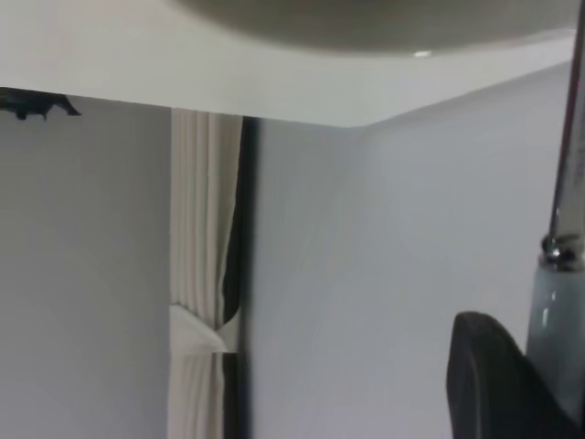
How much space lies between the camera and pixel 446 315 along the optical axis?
553 millimetres

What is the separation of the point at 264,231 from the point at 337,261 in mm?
334

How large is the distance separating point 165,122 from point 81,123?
8.27 inches

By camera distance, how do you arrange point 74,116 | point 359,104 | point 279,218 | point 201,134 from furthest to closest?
point 74,116, point 201,134, point 279,218, point 359,104

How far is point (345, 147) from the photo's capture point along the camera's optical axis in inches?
30.16

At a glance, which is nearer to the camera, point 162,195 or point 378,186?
point 378,186

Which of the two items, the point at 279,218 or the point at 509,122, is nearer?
the point at 509,122

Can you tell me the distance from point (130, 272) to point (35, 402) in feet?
1.243

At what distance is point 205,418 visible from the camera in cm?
121.6

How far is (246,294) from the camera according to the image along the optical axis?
1.198 m

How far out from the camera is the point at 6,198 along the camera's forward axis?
4.562ft

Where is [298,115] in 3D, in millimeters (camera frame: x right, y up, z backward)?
(0, 127, -641)

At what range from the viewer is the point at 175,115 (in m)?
1.273

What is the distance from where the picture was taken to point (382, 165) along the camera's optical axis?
2.205 ft

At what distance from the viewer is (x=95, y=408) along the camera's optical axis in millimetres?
1406

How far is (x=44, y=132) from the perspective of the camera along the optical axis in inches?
56.14

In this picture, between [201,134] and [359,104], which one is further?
[201,134]

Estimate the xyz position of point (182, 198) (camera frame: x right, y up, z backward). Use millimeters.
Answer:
(-259, 61, -1247)

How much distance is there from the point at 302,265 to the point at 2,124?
3.082 ft

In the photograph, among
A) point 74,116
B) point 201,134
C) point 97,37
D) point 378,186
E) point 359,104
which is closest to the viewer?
point 97,37

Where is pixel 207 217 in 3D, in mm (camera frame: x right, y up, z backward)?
(-191, 19, -1181)

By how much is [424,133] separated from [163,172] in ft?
3.408

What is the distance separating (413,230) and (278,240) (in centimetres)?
44.3
